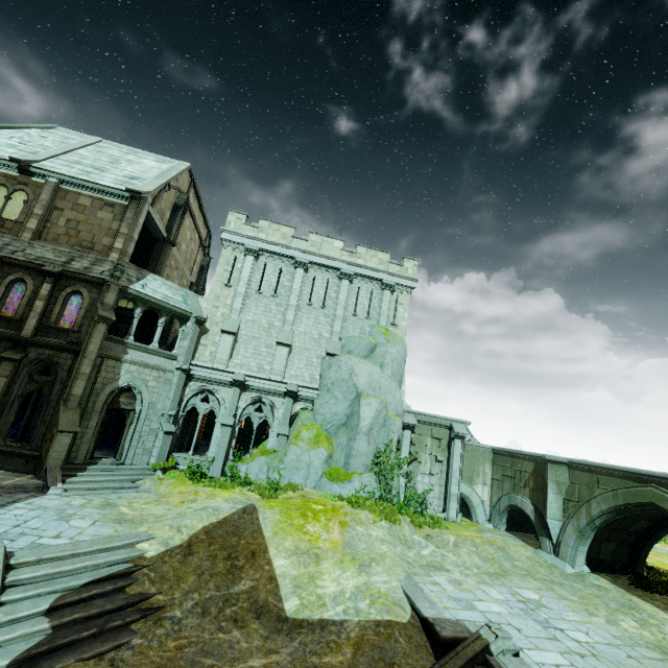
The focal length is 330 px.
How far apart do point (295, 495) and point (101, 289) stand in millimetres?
13786

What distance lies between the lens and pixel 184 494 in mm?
15484

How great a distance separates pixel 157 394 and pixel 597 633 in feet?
66.8

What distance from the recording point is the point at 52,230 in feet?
58.3

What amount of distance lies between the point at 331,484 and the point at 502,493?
11410 mm

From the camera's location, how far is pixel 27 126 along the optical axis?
21.8m

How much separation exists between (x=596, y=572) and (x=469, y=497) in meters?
6.81

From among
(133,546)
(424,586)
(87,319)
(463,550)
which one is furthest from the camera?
(87,319)

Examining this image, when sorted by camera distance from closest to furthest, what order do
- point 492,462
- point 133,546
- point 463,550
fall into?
point 133,546
point 463,550
point 492,462

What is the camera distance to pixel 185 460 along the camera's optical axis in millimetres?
18734

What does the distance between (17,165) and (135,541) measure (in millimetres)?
20334

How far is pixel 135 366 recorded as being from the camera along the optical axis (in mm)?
17469

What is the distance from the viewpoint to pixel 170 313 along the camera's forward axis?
19312 millimetres

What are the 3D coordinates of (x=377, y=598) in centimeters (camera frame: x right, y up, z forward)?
(130, -797, 1005)

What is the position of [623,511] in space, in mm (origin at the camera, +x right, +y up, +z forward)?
(12134, -7455, 13992)

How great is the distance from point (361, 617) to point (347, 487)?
782cm

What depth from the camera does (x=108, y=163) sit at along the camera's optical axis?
68.8 feet

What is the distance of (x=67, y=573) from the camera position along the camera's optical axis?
8484 millimetres

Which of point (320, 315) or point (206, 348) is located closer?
point (206, 348)

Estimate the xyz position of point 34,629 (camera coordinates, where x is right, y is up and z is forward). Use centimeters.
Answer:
(-625, -618, 698)

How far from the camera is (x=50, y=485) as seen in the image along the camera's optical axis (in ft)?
43.7

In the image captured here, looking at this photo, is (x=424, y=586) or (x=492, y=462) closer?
(x=424, y=586)
